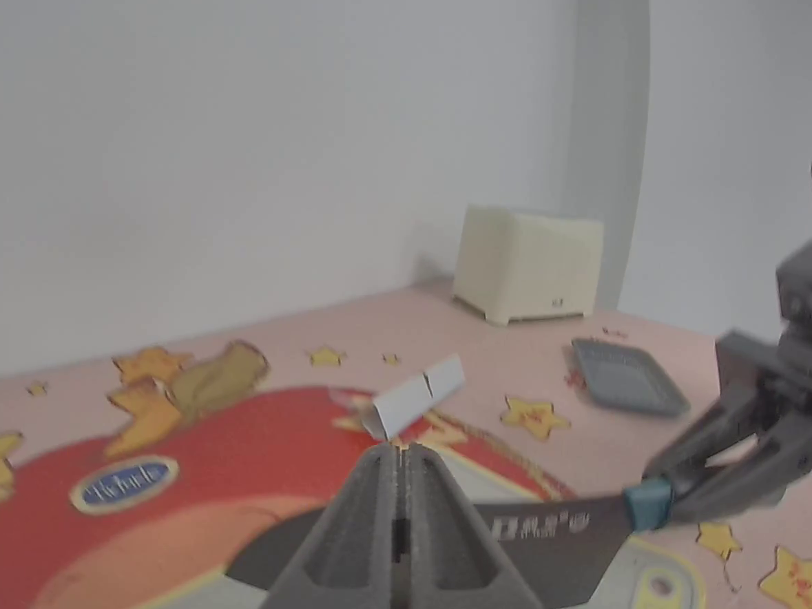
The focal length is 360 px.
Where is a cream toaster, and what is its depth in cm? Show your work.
Location: (525, 264)
Edge pixels: (520, 321), (534, 213)
Size in the image = sqrt((534 - 520)^2 + (321 - 213)^2) = 109 px
True size ≈ 15.6 cm
Depth = focal length * true size / size in the image = 360 * 15.6 / 109 = 51.5 cm
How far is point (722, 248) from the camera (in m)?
0.97
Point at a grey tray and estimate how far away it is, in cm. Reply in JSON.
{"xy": [626, 377], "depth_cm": 36.5}
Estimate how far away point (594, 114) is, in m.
1.23
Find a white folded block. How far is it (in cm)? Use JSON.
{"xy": [417, 399], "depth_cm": 27.0}
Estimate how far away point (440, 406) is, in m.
0.29
